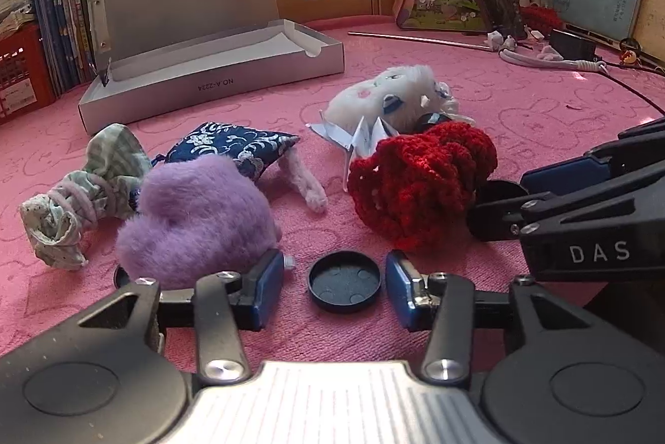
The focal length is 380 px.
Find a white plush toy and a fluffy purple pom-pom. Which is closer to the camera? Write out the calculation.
White plush toy: at (401, 94), depth ≈ 24.2 cm
Fluffy purple pom-pom: at (203, 220), depth ≈ 15.0 cm
Depths: 15.0 < 24.2
Answer: fluffy purple pom-pom
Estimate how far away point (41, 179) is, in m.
0.266
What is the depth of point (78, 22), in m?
0.481
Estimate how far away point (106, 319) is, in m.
0.075
